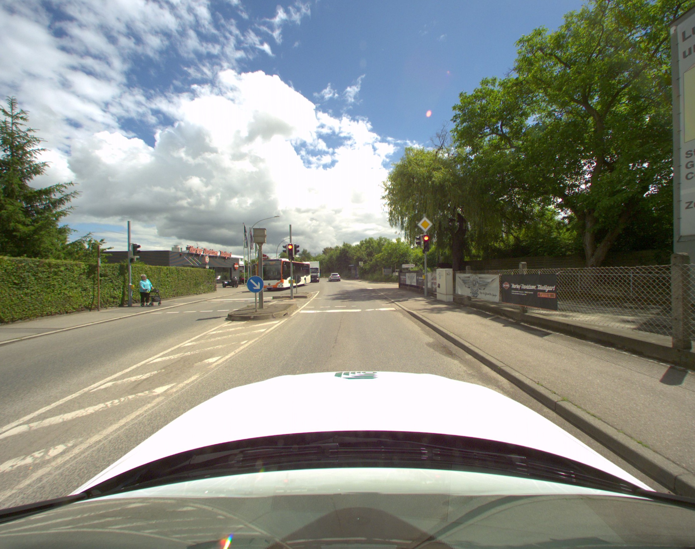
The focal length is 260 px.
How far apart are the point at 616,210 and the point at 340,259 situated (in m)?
56.0

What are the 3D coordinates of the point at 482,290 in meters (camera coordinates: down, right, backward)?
(0.59, 4.27, -8.53)

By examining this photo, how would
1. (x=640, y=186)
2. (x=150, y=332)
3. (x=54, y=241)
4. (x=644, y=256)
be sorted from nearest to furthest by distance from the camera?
(x=150, y=332), (x=640, y=186), (x=54, y=241), (x=644, y=256)

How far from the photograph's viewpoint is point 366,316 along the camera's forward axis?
8.82 m

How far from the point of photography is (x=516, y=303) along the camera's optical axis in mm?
6813

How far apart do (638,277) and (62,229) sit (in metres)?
30.5

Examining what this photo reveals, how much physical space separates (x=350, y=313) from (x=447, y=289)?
425 cm

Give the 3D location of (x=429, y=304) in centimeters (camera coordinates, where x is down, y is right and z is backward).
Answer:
(125, 309, -1039)

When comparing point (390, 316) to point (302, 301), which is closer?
point (390, 316)

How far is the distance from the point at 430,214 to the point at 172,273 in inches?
666

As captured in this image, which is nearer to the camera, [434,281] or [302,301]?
[434,281]

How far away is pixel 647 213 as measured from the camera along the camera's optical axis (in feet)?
43.1

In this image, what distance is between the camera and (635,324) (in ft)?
17.2

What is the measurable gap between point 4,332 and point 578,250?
2524cm

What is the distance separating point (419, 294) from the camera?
48.5 ft

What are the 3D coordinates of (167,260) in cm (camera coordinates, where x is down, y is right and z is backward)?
(-135, -2076, -2925)

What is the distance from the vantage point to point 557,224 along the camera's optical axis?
1965cm

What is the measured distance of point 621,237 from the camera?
578 inches

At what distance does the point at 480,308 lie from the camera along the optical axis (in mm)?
8626

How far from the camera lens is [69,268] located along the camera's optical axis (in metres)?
10.3

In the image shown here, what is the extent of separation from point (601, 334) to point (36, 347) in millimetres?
11842

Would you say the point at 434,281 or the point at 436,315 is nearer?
the point at 436,315

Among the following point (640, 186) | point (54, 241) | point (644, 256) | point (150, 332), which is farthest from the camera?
point (644, 256)
